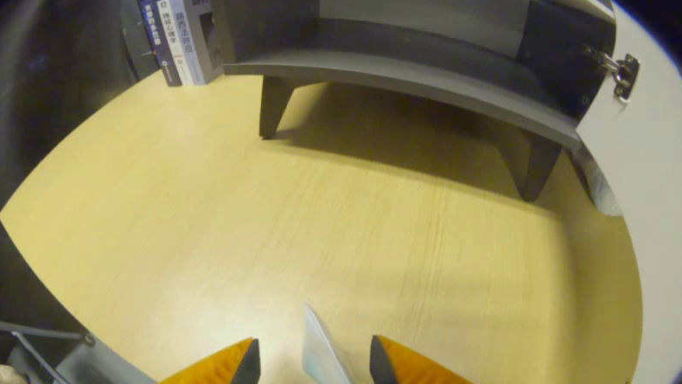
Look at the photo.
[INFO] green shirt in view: No.
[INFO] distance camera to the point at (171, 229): 23.4 centimetres.
